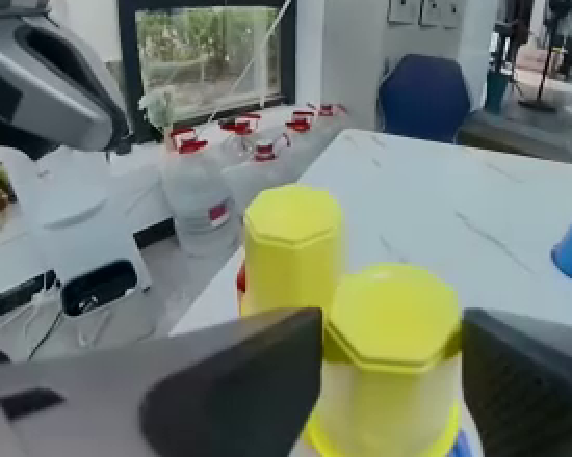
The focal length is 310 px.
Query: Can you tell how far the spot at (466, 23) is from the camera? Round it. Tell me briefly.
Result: It's 1.5 meters away.
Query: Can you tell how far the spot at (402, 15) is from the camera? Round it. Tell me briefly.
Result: It's 1.2 meters away.
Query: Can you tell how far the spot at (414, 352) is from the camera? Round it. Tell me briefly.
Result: It's 0.1 meters away.
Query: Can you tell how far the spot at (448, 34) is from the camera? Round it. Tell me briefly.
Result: It's 1.5 meters away.
